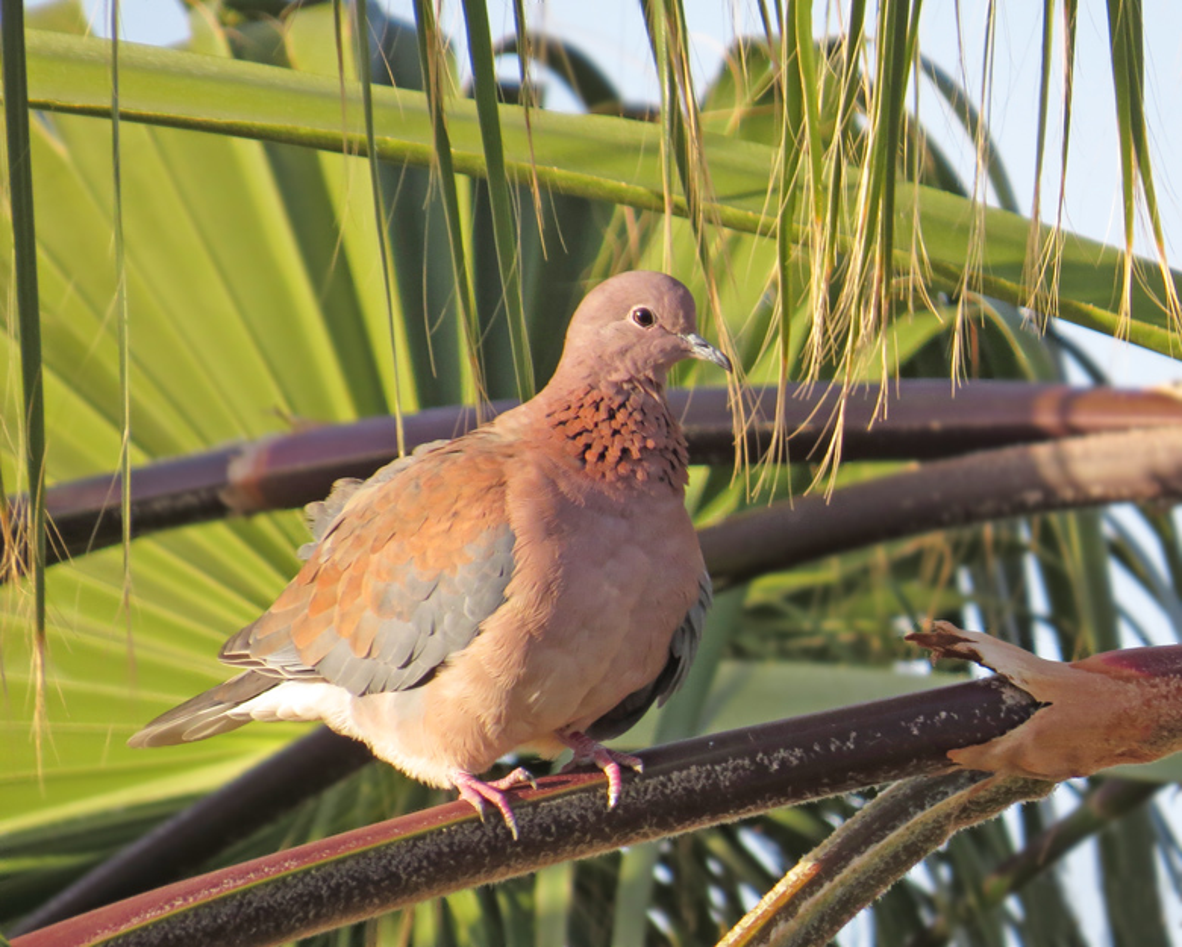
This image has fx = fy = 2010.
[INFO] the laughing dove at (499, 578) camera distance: 55.7 centimeters
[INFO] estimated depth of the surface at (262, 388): 74.5 centimeters
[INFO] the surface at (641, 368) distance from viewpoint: 59.3 centimeters
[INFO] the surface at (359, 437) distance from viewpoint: 57.9 centimeters
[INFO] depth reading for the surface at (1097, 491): 59.5 centimeters
